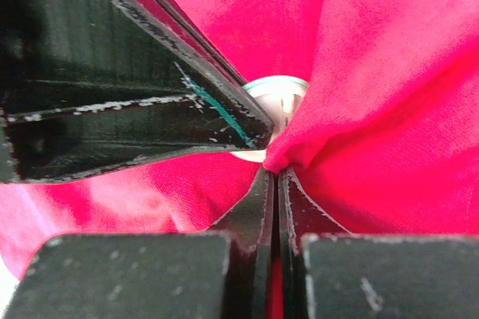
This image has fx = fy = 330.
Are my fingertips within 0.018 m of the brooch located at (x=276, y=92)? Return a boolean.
False
